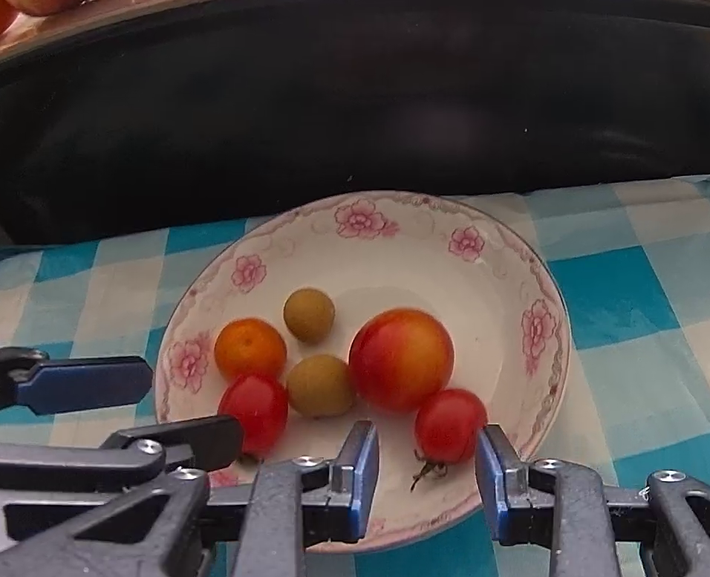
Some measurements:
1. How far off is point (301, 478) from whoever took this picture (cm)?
9.9cm
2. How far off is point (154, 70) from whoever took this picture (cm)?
28.5cm
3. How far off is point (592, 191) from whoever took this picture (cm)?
30.1cm
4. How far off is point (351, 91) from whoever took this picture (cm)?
28.4cm
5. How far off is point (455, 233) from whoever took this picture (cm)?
27.3cm
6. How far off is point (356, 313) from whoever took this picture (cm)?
27.3cm
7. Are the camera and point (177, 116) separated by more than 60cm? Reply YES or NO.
NO
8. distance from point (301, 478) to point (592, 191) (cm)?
26.7cm
